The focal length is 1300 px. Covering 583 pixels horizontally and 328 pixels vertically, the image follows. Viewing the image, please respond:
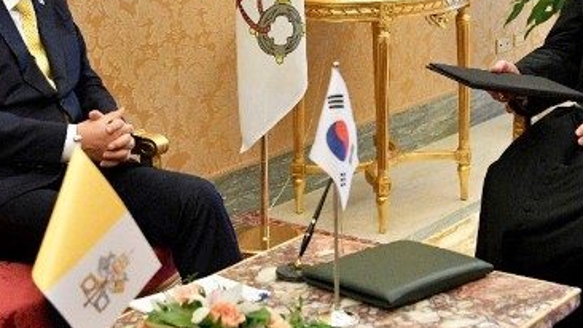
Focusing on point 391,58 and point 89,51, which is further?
point 391,58

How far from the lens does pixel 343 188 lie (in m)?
2.63

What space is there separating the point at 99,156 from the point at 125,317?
844mm

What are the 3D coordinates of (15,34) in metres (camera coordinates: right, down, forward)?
(-0.73, -0.34, 3.46)

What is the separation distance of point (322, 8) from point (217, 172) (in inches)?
29.6

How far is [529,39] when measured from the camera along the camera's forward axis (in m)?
7.07

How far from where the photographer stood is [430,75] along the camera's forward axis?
246 inches

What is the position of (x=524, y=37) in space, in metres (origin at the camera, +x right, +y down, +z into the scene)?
(1.19, -0.64, 6.58)

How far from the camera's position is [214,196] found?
11.4 feet

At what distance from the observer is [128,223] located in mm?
2079

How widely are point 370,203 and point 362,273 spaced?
258cm

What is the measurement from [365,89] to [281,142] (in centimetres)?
66

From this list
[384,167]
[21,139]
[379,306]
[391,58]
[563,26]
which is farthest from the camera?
[391,58]

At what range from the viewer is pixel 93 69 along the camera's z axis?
413 centimetres

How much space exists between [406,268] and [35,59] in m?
1.27

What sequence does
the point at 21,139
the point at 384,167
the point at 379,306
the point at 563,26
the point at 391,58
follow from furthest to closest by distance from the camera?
the point at 391,58 > the point at 384,167 > the point at 563,26 > the point at 21,139 > the point at 379,306

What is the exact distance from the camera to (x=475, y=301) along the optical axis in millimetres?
2771

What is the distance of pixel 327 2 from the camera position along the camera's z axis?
4.76 m

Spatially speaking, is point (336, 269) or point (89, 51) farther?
point (89, 51)

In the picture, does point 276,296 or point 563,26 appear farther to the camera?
point 563,26

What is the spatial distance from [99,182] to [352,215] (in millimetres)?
3241

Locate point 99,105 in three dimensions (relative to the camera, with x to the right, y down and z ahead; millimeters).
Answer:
(-544, -165, 3699)

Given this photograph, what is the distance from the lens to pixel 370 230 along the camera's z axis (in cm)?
504
